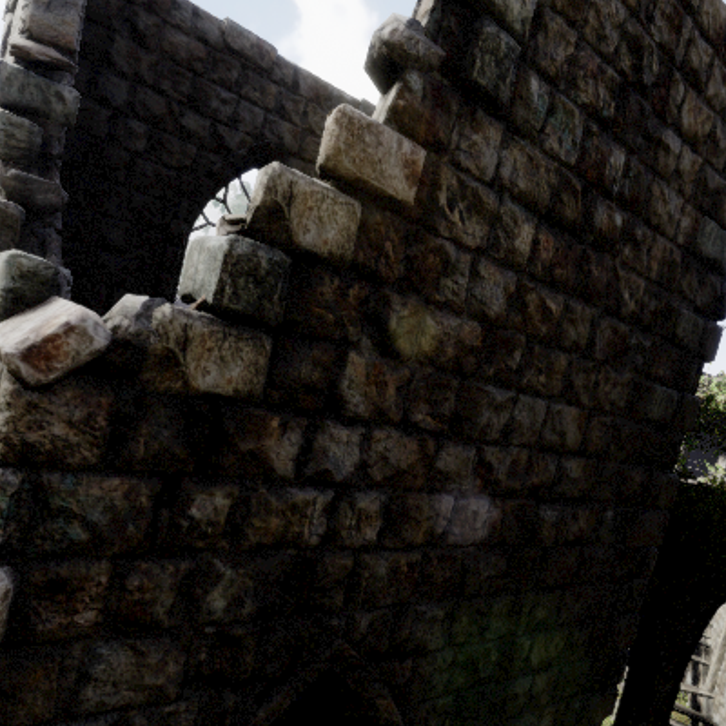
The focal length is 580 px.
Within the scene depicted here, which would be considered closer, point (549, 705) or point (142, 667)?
point (142, 667)

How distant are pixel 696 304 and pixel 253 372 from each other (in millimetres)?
4663

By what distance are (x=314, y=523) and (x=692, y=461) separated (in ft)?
70.0

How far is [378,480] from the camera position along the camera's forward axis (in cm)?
369

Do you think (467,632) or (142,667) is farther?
(467,632)

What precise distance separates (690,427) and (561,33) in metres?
4.06

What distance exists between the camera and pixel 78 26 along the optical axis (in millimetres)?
6013

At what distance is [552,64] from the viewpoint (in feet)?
13.0

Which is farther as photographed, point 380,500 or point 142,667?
point 380,500

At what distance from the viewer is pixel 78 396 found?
2.73 m

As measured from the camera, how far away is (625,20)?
14.1 ft

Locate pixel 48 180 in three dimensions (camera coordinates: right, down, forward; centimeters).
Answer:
(-247, -143, 515)

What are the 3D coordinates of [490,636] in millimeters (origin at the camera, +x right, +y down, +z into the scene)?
(1069, 2285, 4582)

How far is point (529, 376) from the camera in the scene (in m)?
4.33

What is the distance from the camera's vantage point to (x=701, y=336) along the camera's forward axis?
5.65 meters

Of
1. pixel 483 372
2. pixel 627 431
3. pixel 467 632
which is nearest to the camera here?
pixel 483 372

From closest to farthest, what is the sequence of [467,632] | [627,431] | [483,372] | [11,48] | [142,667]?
[142,667]
[483,372]
[467,632]
[627,431]
[11,48]

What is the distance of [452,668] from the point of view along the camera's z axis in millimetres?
4381

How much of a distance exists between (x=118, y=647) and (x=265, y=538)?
86 cm

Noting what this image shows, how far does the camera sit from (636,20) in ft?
14.3

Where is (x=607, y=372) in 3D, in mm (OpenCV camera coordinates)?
(2154, 92, 4892)

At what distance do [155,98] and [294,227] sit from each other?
595 cm

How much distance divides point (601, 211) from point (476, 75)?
5.34 feet
